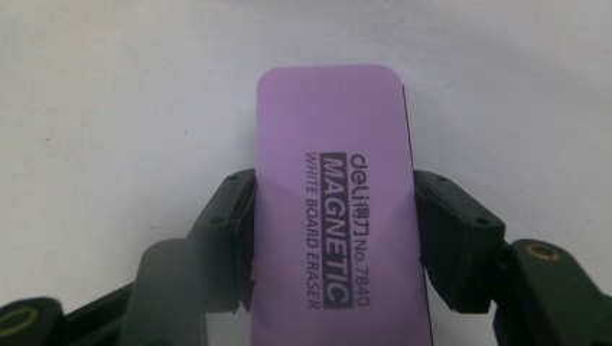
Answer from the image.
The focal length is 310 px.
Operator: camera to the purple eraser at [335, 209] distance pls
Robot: 3.3 in
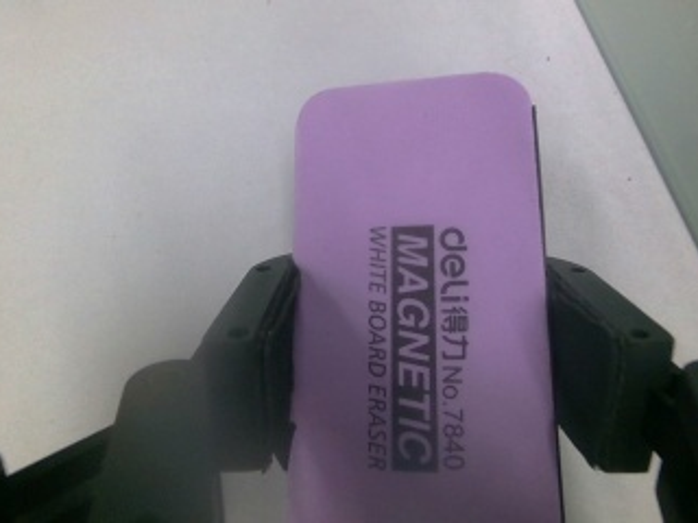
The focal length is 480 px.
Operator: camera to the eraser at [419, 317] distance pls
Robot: 3.1 in
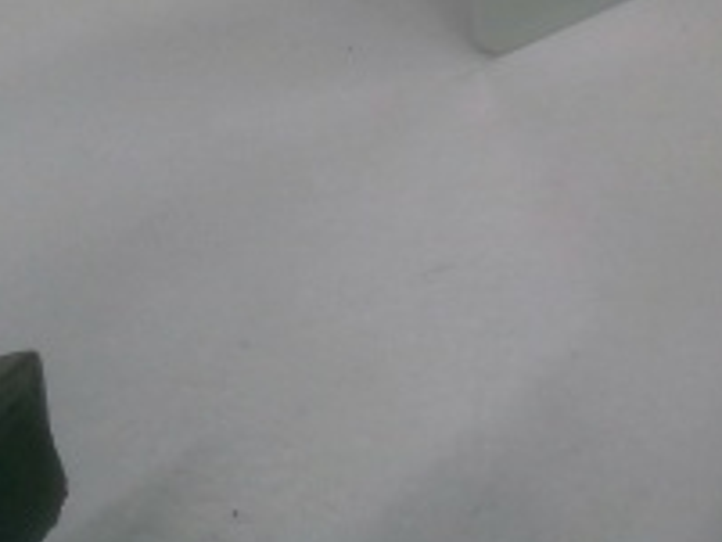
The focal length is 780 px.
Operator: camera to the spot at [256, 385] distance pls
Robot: 5.2 in
